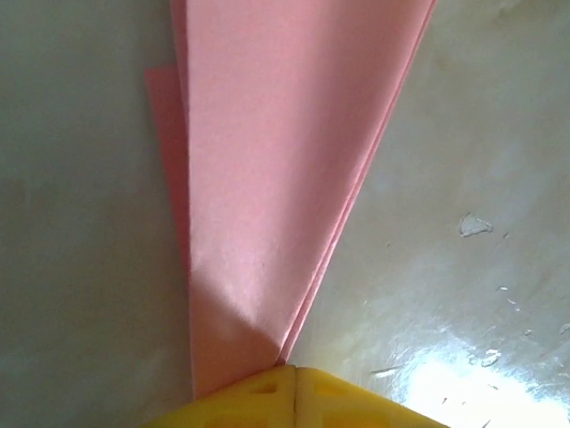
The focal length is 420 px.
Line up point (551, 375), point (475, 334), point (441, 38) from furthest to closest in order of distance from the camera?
point (551, 375) > point (475, 334) > point (441, 38)

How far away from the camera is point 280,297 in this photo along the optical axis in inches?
3.24

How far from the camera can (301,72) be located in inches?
2.74

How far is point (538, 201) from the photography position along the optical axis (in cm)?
10.8

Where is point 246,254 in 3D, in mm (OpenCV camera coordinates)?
(-7, 7, 76)

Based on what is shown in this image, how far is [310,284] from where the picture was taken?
0.277 feet

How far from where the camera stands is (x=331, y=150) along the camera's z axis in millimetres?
77

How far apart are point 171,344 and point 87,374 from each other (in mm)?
15

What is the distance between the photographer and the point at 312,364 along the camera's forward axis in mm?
94

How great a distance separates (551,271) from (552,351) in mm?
42

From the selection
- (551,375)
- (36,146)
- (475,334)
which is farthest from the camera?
(551,375)

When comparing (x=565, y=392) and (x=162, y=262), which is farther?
(x=565, y=392)

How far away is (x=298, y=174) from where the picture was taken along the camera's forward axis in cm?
7.6

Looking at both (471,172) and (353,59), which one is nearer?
(353,59)

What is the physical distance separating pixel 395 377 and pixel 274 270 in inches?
2.16

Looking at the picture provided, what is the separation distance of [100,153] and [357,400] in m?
0.058

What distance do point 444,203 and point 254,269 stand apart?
0.148 ft

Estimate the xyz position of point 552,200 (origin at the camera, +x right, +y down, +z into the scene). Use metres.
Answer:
(0.071, -0.004, 0.111)

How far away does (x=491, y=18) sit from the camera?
0.259 feet

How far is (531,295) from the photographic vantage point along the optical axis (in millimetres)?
125

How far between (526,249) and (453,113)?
5.4cm

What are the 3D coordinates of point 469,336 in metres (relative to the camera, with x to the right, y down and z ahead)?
(0.053, 0.035, 0.119)

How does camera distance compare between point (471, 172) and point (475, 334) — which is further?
point (475, 334)
